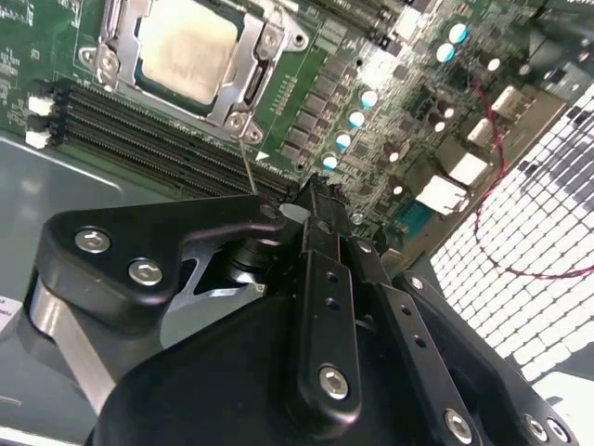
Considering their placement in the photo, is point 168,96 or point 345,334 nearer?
point 345,334

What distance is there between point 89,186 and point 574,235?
23.8cm

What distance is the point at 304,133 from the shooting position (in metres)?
0.202

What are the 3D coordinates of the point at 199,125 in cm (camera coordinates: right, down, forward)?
(-5.4, -5.3, 20.6)

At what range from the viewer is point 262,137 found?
21.0 cm

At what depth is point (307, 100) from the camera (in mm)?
193

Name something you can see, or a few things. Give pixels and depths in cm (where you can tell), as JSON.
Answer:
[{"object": "thin red wire", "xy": [502, 165]}, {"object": "silver-grey cpu cover", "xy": [246, 71], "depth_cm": 18.5}]

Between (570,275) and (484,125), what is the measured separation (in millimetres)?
89

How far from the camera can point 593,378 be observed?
4.27 inches

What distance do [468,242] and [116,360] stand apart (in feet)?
0.566

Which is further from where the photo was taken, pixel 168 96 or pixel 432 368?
pixel 168 96

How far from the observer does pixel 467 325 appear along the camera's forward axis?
0.104m

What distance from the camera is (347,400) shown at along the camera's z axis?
0.061 m

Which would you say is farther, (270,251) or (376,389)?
(270,251)

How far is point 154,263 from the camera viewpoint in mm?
73

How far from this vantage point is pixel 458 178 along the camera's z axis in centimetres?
19.0

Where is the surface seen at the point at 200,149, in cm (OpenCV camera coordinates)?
(-5.5, -4.2, 21.4)

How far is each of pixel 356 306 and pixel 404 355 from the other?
2.8 centimetres
